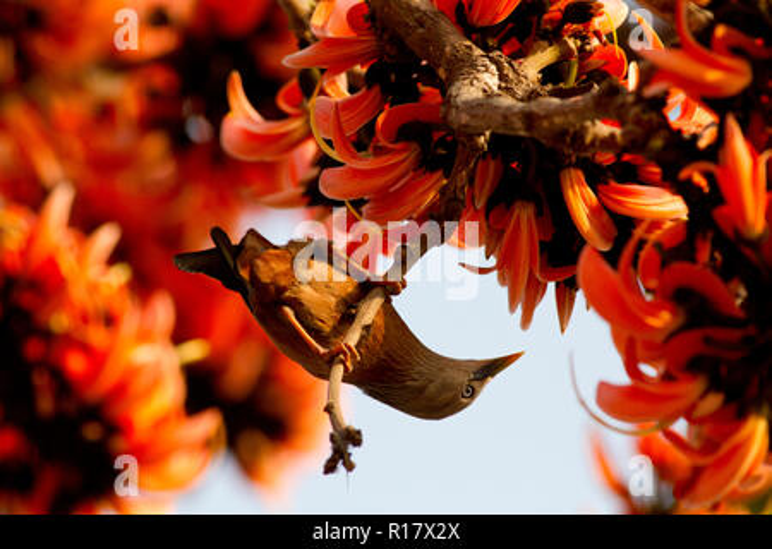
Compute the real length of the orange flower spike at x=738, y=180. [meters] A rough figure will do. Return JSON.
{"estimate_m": 0.06}
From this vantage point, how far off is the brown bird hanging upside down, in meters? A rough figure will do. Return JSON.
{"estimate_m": 0.80}
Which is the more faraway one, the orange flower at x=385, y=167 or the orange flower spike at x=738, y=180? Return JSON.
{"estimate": "orange flower"}
